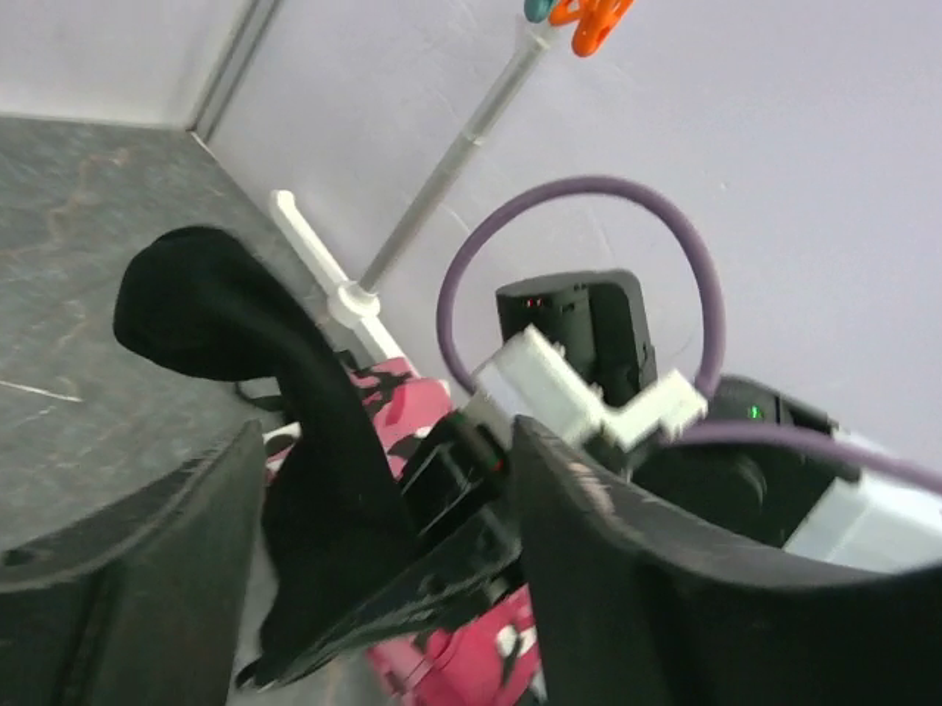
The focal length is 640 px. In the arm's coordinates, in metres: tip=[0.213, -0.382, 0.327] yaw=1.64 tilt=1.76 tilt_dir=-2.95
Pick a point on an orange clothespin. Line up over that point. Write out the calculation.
Orange clothespin: pixel (586, 37)
Spot straight below the gripper: below the image
Error right in the image ≈ 0.083 m
Error up in the image ≈ 0.300 m
Image right, in the arm's axes = (cos(yaw), sin(yaw)) = (cos(1.64), sin(1.64)) = (-0.069, 0.998)
Image up, in the arm's axes = (-sin(yaw), cos(yaw)) = (-0.998, -0.069)
Move = error right × image right + error up × image up = 0.083 × (-0.069, 0.998) + 0.300 × (-0.998, -0.069) = (-0.305, 0.062) m
New position = tip + move = (0.213, -0.382) + (-0.305, 0.062) = (-0.092, -0.320) m
Distance to move = √((-0.305)² + 0.062²) = 0.311 m
Lined up before the move (within 0.02 m)? 0.311 ≥ 0.02, so no
